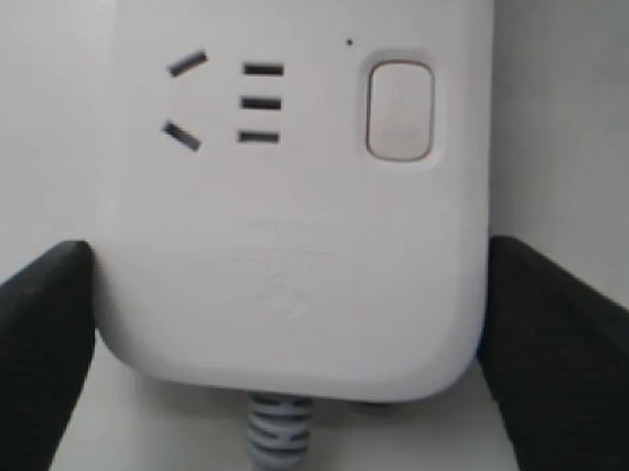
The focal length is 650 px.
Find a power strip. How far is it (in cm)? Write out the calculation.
Pixel: (292, 247)
Endpoints: (107, 117), (488, 128)
Apparent size = sqrt((488 - 107)**2 + (128 - 117)**2) = 381 px
Physical size ~ 6.8 cm
Depth = focal length * physical size / apparent size = 650 * 6.8 / 381 = 11.6 cm
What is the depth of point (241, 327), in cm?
11.0
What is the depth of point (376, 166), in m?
0.112
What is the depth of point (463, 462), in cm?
13.1
